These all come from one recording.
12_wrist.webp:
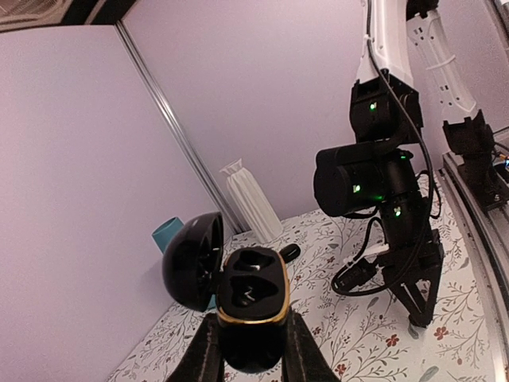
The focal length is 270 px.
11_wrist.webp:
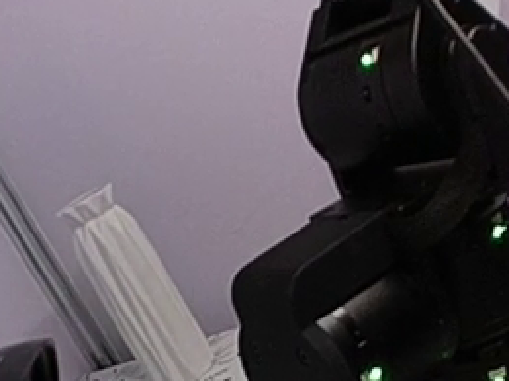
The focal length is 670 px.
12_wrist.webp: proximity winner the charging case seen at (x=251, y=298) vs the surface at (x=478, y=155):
the charging case seen at (x=251, y=298)
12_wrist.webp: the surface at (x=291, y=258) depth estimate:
598 millimetres
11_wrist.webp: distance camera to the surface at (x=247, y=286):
221 millimetres
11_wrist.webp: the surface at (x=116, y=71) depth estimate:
805 millimetres
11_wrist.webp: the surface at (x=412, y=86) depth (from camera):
226 millimetres
